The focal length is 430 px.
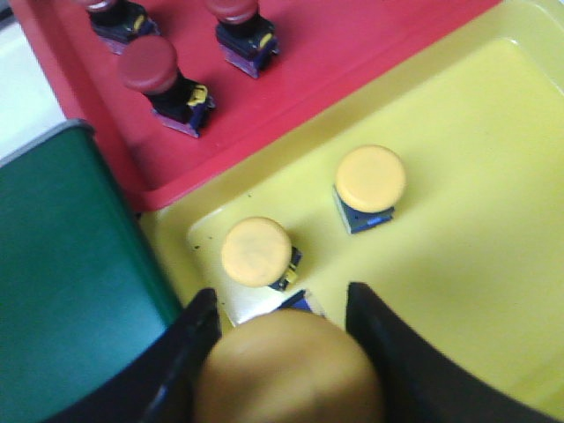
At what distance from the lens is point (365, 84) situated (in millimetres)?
294

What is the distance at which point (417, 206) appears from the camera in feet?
0.982

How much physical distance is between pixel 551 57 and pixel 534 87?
0.071 feet

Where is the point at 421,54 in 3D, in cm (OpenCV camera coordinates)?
(9.7, -10.1, 29.8)

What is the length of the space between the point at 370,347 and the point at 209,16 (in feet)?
1.076

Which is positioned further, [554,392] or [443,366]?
[554,392]

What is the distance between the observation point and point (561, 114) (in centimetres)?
30.3

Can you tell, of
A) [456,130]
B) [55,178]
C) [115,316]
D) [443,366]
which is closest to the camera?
[443,366]

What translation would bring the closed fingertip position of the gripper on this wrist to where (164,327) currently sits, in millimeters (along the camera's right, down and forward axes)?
(-64, 35, 114)

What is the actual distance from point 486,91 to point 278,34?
161 millimetres

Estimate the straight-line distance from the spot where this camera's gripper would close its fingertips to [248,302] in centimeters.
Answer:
18.4

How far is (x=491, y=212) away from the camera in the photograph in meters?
0.292

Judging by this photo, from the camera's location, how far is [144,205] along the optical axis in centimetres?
28.6

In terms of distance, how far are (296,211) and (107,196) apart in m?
0.125

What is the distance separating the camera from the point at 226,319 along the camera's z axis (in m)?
0.292

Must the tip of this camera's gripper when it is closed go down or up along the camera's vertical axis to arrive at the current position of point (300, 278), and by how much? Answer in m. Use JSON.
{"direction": "down", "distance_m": 0.021}

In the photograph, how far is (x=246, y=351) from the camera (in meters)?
0.087

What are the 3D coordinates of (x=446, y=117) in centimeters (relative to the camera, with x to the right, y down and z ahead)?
(11.9, -6.0, 31.2)

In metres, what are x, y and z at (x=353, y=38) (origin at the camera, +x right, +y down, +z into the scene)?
(0.057, -0.126, 0.336)

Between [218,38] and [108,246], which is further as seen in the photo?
[218,38]

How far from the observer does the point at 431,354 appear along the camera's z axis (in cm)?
8.0

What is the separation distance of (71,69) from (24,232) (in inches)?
5.81

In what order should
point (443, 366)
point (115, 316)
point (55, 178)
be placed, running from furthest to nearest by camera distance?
1. point (55, 178)
2. point (115, 316)
3. point (443, 366)

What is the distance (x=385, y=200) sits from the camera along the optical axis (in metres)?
0.226

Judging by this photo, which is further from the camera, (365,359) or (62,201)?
(62,201)

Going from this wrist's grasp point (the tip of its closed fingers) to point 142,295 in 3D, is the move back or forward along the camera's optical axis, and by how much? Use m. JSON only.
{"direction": "forward", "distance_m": 0.120}
